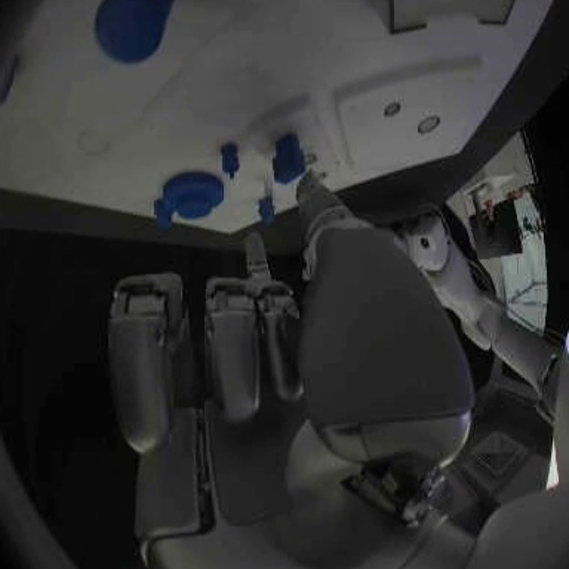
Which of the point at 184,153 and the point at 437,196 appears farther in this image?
the point at 437,196

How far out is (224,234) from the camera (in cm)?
36.1

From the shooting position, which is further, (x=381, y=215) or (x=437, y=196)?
(x=381, y=215)

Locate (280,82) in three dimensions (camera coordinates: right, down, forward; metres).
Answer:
(-0.004, -0.094, 0.093)

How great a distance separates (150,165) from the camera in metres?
0.13

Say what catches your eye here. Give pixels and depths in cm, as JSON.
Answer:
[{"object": "small blue peg", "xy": [288, 160], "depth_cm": 13.1}]

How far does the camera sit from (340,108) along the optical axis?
11.3 cm

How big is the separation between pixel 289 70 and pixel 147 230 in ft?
0.88

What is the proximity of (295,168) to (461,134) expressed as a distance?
0.20m

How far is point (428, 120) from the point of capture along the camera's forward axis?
0.12 meters

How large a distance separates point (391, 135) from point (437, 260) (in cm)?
29.3

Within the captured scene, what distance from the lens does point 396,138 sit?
151 mm

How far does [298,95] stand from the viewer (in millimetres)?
104

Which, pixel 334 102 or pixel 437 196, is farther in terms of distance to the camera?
pixel 437 196

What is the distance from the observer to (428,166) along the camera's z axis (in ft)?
0.75

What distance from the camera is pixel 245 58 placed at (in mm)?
74

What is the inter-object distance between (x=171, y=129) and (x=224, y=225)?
20.5cm

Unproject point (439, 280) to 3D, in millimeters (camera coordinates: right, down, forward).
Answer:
(342, 1, 361)
